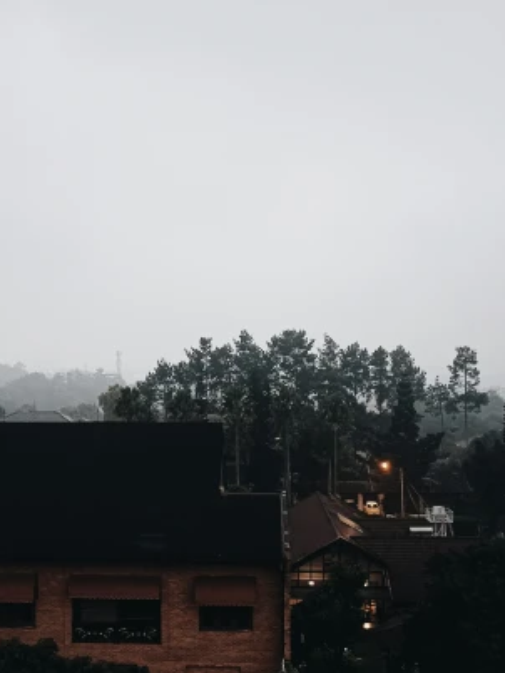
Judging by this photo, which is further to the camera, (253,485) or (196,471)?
(253,485)

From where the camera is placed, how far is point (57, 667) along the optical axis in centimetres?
2110

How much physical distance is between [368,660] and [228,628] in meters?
12.2

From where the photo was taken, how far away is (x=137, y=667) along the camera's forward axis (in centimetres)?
2263

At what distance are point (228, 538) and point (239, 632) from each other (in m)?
2.90

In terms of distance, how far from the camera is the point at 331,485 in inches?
2617

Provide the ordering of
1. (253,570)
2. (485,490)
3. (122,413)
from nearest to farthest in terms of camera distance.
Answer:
(253,570)
(485,490)
(122,413)

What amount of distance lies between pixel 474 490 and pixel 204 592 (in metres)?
45.3

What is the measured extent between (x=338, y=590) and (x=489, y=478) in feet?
99.0

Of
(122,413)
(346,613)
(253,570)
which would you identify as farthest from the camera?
(122,413)

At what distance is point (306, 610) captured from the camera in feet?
108

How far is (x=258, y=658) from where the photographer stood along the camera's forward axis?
24.1 meters

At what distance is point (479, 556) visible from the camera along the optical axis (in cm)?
2563

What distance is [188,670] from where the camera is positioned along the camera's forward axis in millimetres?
23919

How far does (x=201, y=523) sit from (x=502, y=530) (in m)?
38.8

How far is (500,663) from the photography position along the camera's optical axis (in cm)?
2231

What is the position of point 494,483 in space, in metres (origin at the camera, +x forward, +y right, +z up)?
(60.57, 17.98, -11.20)

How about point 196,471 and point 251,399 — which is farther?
point 251,399

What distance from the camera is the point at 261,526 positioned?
25322mm

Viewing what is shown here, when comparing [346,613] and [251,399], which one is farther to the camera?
[251,399]

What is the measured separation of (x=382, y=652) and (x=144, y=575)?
1497 centimetres

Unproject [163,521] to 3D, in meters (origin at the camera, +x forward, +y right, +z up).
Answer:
(25.45, -2.93, -6.12)

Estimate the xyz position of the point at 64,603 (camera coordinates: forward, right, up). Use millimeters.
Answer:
(24167, -5947, -8515)
